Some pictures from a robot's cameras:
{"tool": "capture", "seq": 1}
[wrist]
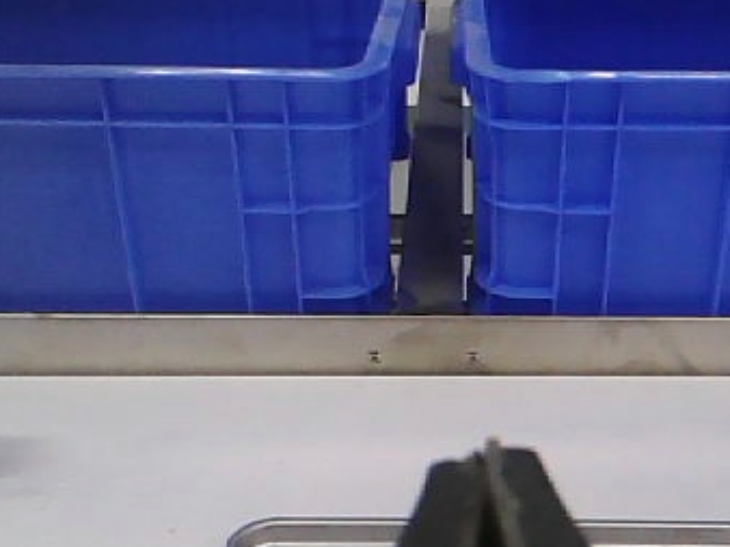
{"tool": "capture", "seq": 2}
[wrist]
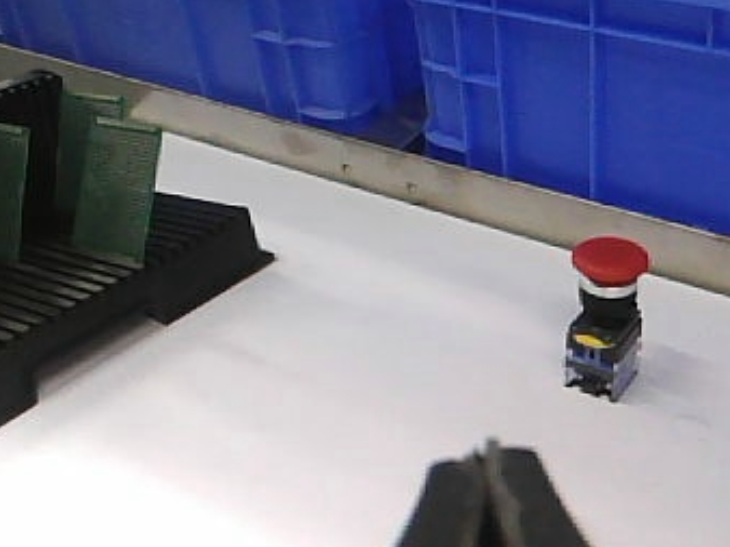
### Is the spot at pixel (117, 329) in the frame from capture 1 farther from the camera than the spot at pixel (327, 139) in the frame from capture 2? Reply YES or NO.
NO

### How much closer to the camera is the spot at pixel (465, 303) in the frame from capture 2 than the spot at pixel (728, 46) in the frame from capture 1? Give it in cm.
19.8

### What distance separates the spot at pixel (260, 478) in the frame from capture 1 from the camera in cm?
51.8

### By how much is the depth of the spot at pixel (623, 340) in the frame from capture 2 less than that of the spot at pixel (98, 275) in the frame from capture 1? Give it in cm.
9.6

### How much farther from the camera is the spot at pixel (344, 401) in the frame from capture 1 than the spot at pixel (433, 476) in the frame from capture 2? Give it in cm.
48.1

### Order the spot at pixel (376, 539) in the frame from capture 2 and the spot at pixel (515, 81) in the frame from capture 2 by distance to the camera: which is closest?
spot at pixel (376, 539) in the frame from capture 2

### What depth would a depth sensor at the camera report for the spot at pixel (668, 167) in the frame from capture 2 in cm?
61.1

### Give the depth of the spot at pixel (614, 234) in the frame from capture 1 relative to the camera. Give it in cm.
57.6

